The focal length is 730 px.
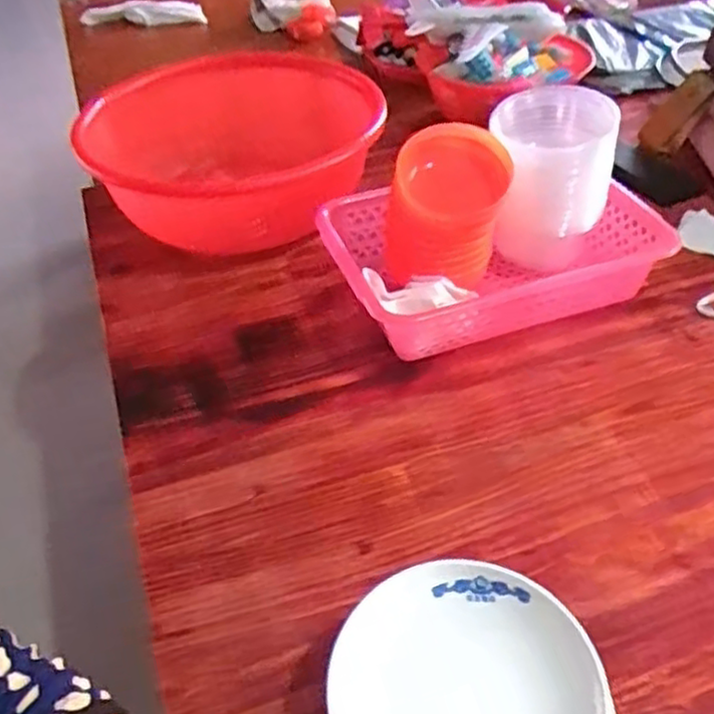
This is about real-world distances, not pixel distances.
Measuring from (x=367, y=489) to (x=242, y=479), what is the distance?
0.338ft

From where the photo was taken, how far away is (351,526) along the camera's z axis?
55.5cm

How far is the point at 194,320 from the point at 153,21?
0.963 m

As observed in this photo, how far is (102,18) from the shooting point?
1.500 m

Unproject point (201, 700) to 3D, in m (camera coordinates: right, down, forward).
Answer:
(-0.099, 0.218, 0.463)

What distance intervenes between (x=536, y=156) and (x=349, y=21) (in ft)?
2.658

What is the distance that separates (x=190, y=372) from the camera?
2.325ft

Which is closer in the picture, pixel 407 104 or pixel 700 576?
pixel 700 576

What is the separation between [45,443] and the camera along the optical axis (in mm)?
1683

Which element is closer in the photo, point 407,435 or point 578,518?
point 578,518

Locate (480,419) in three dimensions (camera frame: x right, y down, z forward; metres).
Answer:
(0.106, 0.054, 0.628)

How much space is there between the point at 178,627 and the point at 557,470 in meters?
0.309

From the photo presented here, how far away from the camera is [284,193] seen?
737 millimetres

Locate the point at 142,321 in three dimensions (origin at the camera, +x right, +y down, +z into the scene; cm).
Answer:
(-22.8, -3.7, 77.0)

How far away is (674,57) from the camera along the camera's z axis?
3.731 ft

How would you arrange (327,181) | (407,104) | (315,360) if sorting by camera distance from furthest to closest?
(407,104) → (327,181) → (315,360)

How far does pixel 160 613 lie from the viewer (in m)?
0.510

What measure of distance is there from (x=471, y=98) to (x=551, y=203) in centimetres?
34.5

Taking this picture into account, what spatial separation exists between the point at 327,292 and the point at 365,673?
1.437 ft

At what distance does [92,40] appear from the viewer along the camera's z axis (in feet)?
5.171

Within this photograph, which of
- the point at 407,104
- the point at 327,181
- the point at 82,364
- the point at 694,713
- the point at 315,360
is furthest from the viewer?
the point at 82,364

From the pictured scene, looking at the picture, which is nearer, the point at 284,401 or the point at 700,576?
the point at 700,576

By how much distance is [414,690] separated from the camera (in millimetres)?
418
